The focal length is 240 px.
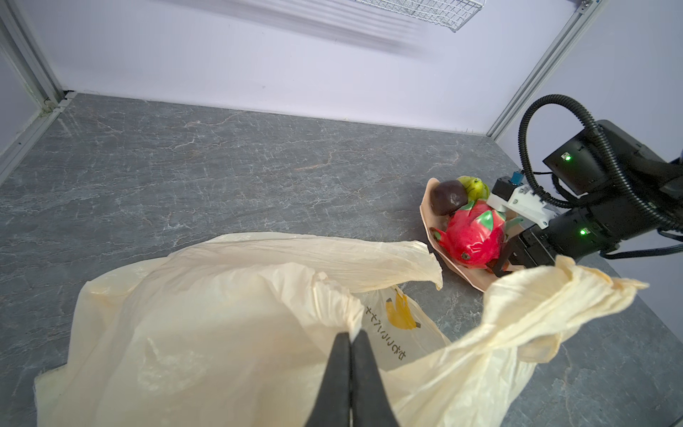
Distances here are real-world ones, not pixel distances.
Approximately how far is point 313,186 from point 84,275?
33.4cm

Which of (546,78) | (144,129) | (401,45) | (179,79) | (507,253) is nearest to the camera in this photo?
(507,253)

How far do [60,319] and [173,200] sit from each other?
17.6 centimetres

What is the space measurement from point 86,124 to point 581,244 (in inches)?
31.28

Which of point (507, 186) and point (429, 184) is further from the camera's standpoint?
point (429, 184)

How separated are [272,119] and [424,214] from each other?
1.335ft

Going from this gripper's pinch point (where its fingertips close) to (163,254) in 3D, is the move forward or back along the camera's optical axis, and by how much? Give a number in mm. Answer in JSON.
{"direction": "forward", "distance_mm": 231}

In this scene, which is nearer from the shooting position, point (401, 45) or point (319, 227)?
point (319, 227)

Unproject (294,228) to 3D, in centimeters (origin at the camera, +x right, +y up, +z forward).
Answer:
(-8.4, -2.8, 40.1)

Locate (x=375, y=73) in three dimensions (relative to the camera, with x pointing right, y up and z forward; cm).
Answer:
(7.8, 33.3, 62.3)

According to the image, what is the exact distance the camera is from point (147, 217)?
35.2 centimetres

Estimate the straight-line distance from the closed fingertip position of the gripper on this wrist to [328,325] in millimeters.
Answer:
18

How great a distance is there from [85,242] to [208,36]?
412 mm

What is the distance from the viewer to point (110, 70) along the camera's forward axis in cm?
48.6

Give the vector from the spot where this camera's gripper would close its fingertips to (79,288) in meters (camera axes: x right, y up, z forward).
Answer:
(-0.309, -0.033, 0.185)

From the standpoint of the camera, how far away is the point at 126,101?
48.9 centimetres

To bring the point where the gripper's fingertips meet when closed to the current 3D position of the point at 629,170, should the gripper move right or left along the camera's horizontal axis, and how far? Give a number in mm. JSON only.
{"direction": "right", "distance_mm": 311}

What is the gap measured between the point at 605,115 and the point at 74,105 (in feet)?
3.857

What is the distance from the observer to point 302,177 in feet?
1.578

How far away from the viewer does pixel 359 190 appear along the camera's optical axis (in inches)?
19.63

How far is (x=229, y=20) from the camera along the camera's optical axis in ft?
1.565

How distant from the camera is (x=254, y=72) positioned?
550 mm

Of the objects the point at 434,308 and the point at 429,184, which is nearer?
the point at 434,308

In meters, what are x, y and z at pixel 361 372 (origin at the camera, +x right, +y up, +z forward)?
(0.005, -0.045, 0.072)

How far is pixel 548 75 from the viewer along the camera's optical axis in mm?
714

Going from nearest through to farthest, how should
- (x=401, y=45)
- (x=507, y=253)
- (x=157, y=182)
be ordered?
1. (x=507, y=253)
2. (x=157, y=182)
3. (x=401, y=45)

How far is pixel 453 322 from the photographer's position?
37.0 centimetres
